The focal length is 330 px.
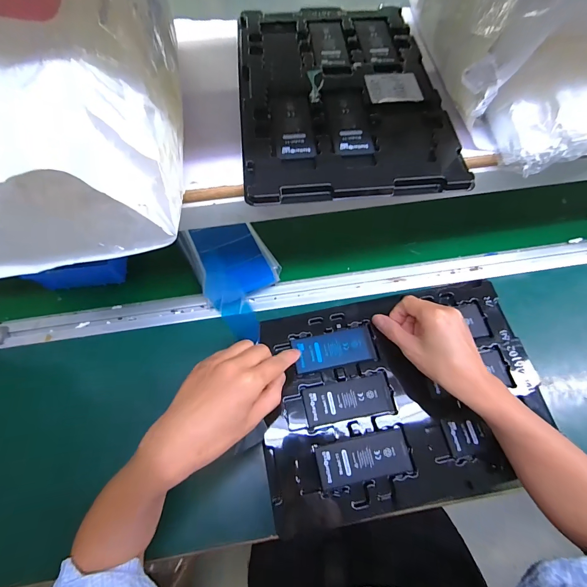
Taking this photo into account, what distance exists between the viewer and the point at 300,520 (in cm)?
33.7

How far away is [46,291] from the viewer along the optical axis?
51.9cm

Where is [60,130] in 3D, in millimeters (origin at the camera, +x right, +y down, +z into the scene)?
(-145, -101, 206)

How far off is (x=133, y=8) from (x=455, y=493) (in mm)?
535

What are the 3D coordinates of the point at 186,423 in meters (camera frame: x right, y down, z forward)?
(-0.085, 0.103, 0.263)

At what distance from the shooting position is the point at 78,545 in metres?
0.315

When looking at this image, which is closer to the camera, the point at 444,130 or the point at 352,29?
the point at 444,130

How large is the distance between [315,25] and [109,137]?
36.7 cm

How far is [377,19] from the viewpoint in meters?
0.452

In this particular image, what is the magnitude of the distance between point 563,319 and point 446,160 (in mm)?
371

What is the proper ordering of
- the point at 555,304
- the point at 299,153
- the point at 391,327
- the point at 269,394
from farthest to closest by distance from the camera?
the point at 555,304 > the point at 391,327 > the point at 299,153 > the point at 269,394

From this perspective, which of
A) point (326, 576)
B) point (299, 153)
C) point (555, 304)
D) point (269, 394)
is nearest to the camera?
point (269, 394)

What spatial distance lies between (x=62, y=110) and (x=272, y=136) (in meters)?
0.200

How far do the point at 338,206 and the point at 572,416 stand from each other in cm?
44.8

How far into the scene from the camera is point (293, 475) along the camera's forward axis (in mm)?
353

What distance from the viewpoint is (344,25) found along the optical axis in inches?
17.62

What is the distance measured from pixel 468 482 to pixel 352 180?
340mm

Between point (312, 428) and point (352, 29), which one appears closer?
point (312, 428)

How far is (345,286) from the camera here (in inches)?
21.74

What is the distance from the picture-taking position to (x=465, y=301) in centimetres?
43.6

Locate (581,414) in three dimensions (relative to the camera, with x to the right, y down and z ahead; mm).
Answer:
(410, 172, 471)

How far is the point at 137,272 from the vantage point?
55.4cm
